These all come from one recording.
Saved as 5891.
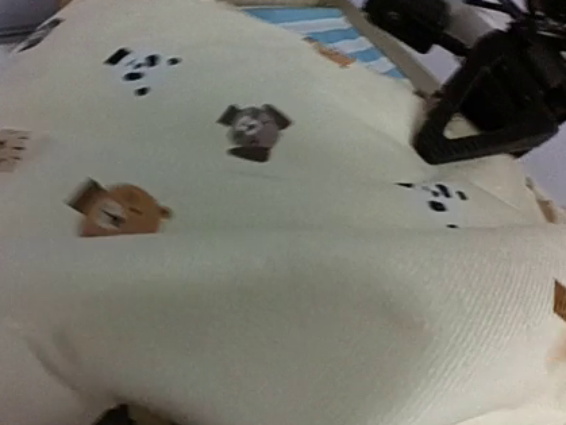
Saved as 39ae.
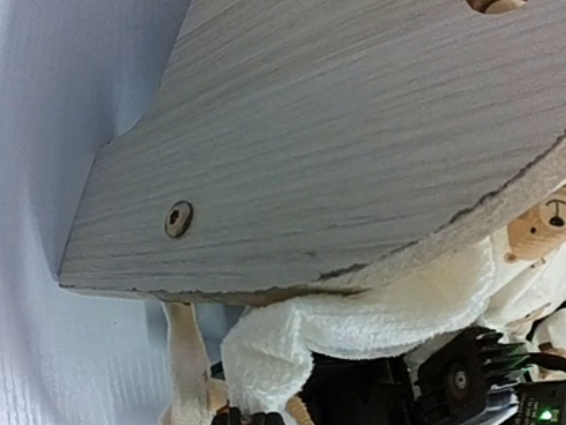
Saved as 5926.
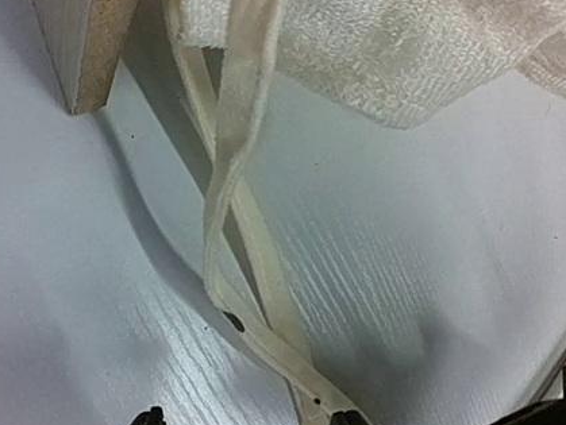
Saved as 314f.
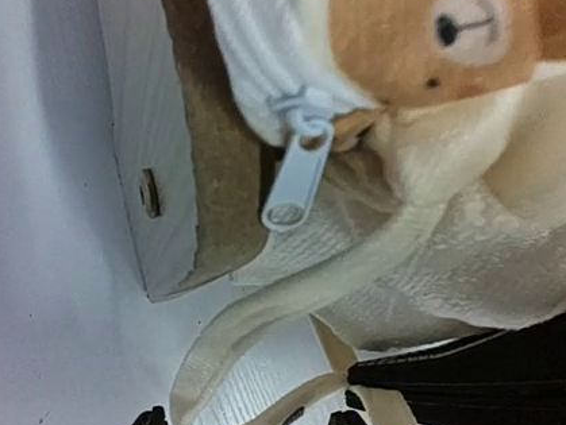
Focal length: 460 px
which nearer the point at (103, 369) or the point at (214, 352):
the point at (214, 352)
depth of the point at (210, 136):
6.5 cm
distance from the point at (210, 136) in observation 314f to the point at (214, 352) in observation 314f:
6.7 cm
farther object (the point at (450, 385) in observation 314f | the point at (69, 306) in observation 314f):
the point at (69, 306) in observation 314f
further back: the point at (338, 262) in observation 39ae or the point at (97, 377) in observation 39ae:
the point at (97, 377) in observation 39ae
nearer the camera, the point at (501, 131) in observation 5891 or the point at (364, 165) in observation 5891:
the point at (364, 165) in observation 5891
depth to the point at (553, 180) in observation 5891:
70.9 cm
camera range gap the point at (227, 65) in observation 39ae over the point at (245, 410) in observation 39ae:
6.9 cm
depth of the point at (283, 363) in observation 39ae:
9.6 cm
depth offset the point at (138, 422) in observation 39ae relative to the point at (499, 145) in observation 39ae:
14.3 cm
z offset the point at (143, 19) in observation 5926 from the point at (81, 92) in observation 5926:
4.0 cm
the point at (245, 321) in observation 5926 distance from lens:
17.3 cm
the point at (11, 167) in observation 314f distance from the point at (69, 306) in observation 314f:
6.9 cm
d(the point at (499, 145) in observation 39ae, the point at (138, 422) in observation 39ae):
22.0 cm
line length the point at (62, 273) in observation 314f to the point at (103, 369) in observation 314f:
4.5 cm
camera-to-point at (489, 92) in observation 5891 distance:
22.8 cm
